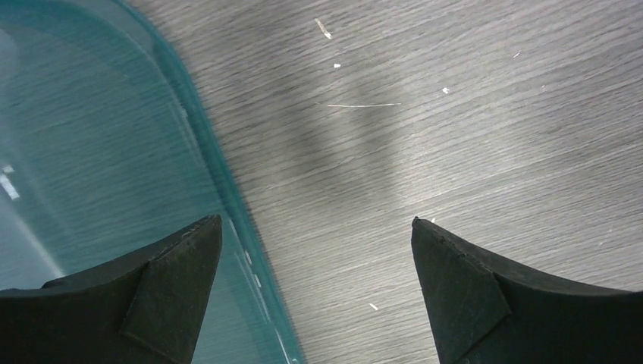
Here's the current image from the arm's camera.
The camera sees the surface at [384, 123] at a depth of 17 centimeters.
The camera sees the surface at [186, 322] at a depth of 11 centimeters.
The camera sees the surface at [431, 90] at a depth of 16 centimeters.
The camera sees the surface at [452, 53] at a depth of 16 centimeters.
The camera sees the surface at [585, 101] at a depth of 17 centimeters.
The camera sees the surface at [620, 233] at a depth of 19 centimeters.
